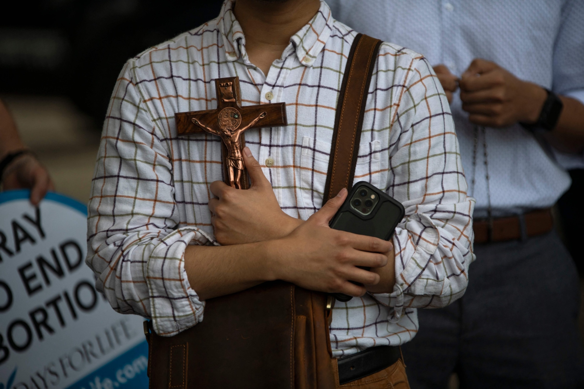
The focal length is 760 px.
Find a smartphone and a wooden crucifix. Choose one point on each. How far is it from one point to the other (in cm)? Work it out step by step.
Smartphone: at (367, 216), depth ≈ 94.1 cm
Wooden crucifix: at (232, 126), depth ≈ 96.9 cm
Difference in the image plane ≈ 20.4 cm
Depth difference = 96.9 - 94.1 = 2.8 cm
Distance = sqrt(difference in the image plane^2 + depth difference^2) = sqrt(20.4^2 + 2.8^2) = 20.6 cm
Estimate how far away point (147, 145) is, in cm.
99.1
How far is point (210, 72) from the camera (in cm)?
102.1
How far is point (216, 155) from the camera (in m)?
1.00
